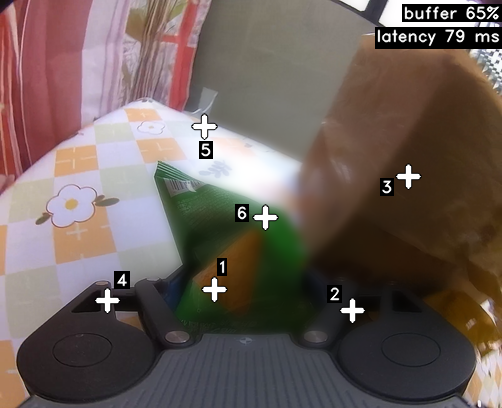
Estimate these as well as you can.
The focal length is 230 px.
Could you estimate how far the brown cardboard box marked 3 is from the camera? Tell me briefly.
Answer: 4.5 inches.
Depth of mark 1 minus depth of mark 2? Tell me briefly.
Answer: Depth difference is 0.9 inches.
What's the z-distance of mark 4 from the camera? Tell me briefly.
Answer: Roughly 2.9 inches from the viewpoint.
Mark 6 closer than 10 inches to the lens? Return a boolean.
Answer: True
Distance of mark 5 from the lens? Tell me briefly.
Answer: Somewhere near 14.0 inches.
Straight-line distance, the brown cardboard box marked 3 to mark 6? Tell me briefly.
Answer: Straight line: 3.6 inches.
